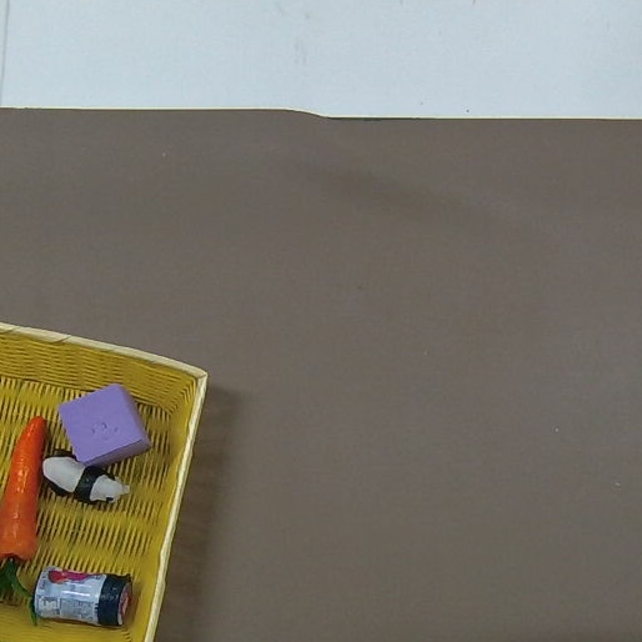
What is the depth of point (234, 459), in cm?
88.3
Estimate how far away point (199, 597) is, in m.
0.86
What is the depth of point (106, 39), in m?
0.94
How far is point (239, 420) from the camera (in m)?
0.88
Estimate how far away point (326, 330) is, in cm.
89.6
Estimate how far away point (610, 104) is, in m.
0.94
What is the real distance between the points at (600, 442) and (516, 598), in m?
0.18
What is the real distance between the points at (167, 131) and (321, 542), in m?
0.47
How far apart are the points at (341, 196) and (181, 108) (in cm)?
20.2
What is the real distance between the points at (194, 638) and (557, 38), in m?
0.76
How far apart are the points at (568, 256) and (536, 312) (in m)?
0.07
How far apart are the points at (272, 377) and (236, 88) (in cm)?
32.7
